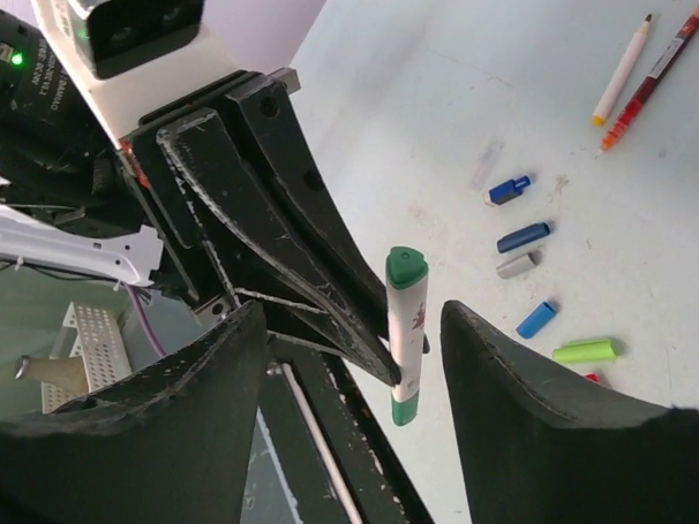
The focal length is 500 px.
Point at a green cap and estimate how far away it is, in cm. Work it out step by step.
Location: (406, 267)
Opposite edges: (386, 268), (428, 268)
Size in pixels = 428 − 386 = 42 px
Actual size ≈ 1.2 cm
Distance from the camera = focal length × actual size ÷ size in pixels = 500 × 1.2 ÷ 42 = 14.3 cm
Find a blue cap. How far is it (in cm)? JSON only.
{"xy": [535, 321], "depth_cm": 36.8}
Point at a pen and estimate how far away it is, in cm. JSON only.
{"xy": [671, 54], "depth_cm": 34.1}
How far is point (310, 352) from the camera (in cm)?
55.3
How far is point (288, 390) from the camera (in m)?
0.562
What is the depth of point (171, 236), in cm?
20.5
